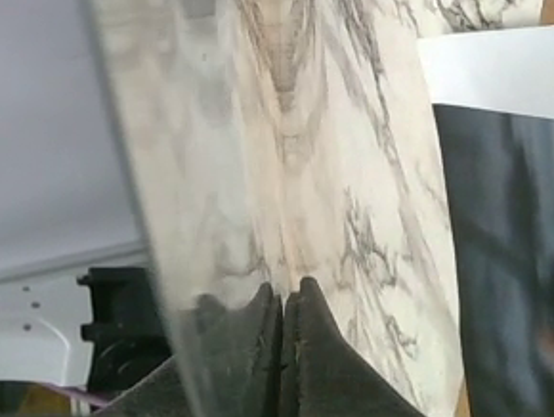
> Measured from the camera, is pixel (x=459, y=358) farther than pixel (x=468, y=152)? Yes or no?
Yes.
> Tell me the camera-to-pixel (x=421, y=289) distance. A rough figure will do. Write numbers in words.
Twenty-five centimetres.
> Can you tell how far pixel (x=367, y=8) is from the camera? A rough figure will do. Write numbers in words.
Twenty-four centimetres.
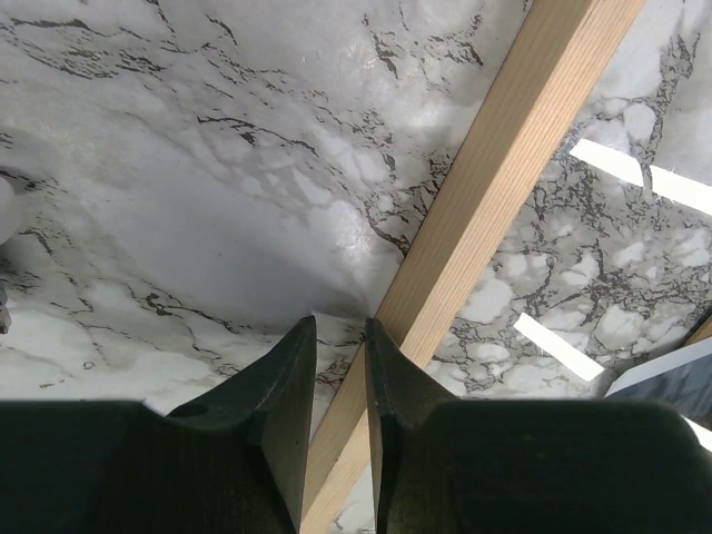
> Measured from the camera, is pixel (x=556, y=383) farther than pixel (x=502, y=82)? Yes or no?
Yes.
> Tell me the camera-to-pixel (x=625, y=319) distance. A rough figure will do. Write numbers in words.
Twenty-one centimetres.
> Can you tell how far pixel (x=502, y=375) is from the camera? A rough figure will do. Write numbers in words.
Twenty-one centimetres.
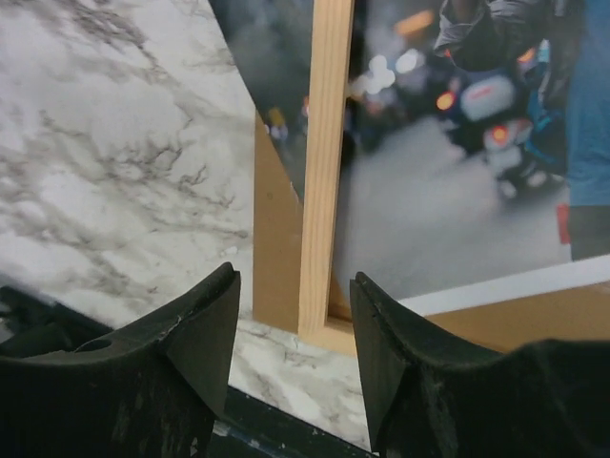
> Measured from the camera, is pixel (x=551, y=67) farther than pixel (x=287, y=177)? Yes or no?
No.
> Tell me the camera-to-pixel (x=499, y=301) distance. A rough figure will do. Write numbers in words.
Twenty-four centimetres.
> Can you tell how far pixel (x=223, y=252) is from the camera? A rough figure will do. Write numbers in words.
Thirty-one centimetres.
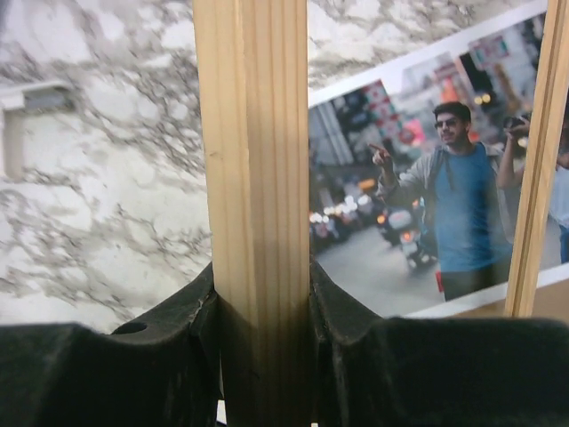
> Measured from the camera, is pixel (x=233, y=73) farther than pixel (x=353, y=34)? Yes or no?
No.
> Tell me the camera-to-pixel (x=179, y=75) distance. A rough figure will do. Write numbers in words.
Forty-five centimetres.
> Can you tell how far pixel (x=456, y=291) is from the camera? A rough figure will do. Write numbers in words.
Thirty-nine centimetres.
